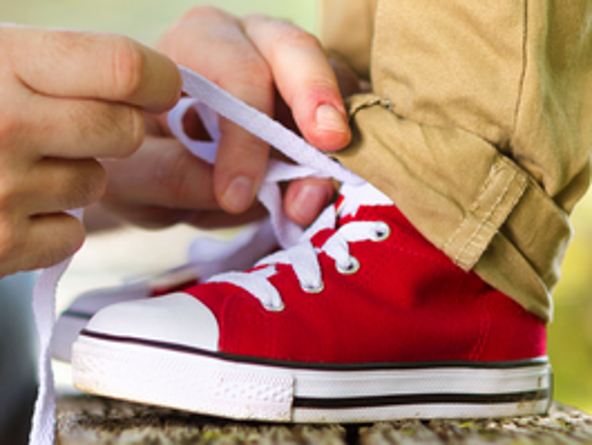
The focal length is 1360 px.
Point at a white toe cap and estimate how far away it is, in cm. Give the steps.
Position in the image: (161, 320)
Edges: (92, 318), (217, 325)
Size in the image = √((217 - 92)² + (325 - 318)²) = 125 px
Physical size ≈ 4.2 cm
Distance = focal length × physical size / size in the image = 1360 × 4.2 / 125 = 45.7 cm
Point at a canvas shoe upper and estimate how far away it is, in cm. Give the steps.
Position in the image: (329, 332)
Edges: (74, 349), (543, 327)
Size in the image = √((543 - 74)² + (349 - 327)²) = 470 px
Physical size ≈ 16.5 cm
Distance = focal length × physical size / size in the image = 1360 × 16.5 / 470 = 47.7 cm
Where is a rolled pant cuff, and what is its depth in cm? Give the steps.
Position in the image: (463, 200)
Edges: (349, 108), (559, 276)
Size in the image = √((559 - 349)² + (276 - 108)²) = 269 px
Physical size ≈ 9.5 cm
Distance = focal length × physical size / size in the image = 1360 × 9.5 / 269 = 48.0 cm
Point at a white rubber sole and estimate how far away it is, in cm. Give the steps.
Position in the image: (304, 385)
Edges: (72, 372), (550, 399)
Size in the image = √((550 - 72)² + (399 - 372)²) = 479 px
Physical size ≈ 16.3 cm
Distance = focal length × physical size / size in the image = 1360 × 16.3 / 479 = 46.3 cm
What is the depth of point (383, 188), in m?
0.489
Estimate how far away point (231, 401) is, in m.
0.454
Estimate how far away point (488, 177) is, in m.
0.480
